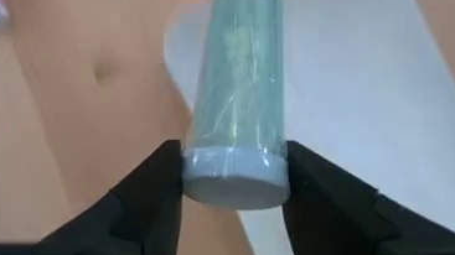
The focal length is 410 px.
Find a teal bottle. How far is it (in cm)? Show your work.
Pixel: (236, 88)
Endpoints: (197, 95), (283, 95)
Size in the image = 283 − 197 = 86 px
Actual size ≈ 2.2 cm
Depth = focal length × actual size / size in the image = 410 × 2.2 / 86 = 10.5 cm
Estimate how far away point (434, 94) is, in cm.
29.3
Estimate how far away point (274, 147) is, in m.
0.092
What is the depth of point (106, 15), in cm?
29.0
